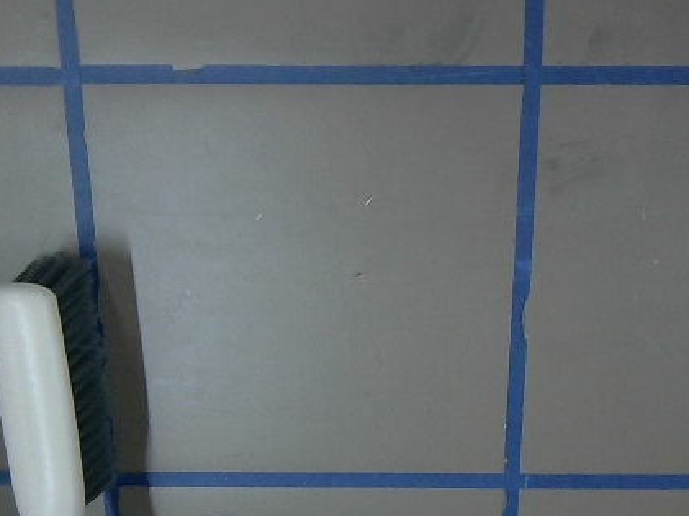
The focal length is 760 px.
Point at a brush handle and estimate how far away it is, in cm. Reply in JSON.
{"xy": [20, 312], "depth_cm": 37.6}
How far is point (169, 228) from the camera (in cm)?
42.5
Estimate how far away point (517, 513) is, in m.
0.472
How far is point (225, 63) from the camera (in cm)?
40.2
